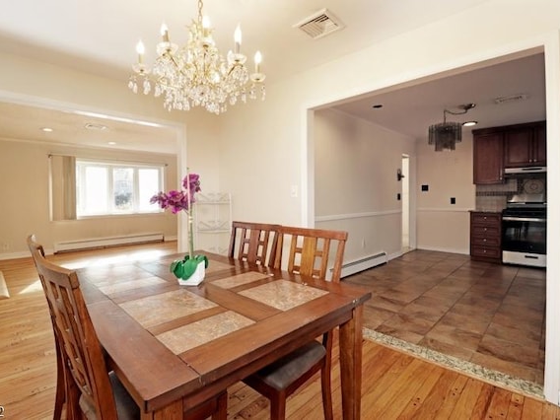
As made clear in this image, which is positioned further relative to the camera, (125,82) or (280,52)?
(125,82)

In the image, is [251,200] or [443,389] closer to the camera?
[443,389]

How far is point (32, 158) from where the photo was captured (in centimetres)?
579

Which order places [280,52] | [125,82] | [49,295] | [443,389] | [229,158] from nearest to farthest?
[49,295] < [443,389] < [280,52] < [125,82] < [229,158]

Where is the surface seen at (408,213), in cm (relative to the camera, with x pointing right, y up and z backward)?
(278, -7, -662)

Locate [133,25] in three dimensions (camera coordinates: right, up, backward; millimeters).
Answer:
(-1039, 1309, -2062)

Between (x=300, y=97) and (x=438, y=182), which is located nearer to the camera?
(x=300, y=97)

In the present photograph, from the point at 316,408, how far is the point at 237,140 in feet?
9.55

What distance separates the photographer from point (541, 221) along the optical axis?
187 inches

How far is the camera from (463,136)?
5898 mm

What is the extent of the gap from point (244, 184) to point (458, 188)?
4.57 meters

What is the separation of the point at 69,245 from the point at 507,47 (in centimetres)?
758

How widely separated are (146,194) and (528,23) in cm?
771

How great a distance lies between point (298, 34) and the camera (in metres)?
2.26

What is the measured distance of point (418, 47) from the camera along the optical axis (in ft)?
7.32

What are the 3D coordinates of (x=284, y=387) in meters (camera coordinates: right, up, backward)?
(0.02, -0.71, -1.20)

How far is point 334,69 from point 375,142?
2.58 meters

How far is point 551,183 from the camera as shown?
175 cm

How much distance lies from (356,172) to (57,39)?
3.80 m

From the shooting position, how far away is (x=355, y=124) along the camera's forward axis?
179 inches

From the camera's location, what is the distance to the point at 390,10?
78.8 inches

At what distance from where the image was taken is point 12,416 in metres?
1.56

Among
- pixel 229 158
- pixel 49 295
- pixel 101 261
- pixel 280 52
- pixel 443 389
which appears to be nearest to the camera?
pixel 49 295
